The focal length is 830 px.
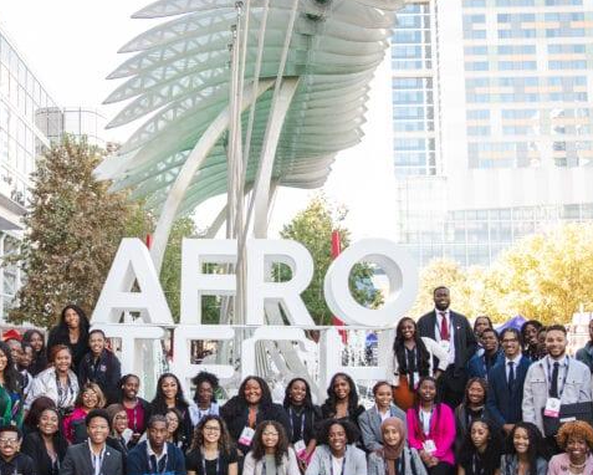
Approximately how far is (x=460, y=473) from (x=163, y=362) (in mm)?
14434

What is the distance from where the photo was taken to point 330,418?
746cm

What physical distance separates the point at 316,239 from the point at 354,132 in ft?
43.0

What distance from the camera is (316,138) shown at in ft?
75.1

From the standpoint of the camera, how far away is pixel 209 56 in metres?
17.6

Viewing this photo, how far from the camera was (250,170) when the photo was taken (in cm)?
2400

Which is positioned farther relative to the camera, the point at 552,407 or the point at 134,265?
the point at 134,265

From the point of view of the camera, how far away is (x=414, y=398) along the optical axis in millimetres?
8663

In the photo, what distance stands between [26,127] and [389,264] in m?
50.4

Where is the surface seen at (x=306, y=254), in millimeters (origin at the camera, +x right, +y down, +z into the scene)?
(136, 234, 11597)

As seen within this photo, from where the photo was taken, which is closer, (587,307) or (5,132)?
(587,307)

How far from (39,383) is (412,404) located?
3788mm

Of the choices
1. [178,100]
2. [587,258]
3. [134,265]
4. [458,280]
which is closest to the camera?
[134,265]

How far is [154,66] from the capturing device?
55.4 ft

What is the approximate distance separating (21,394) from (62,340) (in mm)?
1504

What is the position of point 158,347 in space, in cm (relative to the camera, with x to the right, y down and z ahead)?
(-320, 255, 1917)

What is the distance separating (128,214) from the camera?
28.6m

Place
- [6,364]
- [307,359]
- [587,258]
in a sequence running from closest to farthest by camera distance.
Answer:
1. [6,364]
2. [307,359]
3. [587,258]

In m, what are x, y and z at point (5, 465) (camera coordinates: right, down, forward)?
(-2.33, 1.83, 6.56)

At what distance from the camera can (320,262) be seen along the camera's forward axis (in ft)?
119

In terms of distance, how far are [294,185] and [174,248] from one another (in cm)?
1112

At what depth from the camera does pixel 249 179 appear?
23981 mm

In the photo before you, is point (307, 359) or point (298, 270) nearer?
point (298, 270)
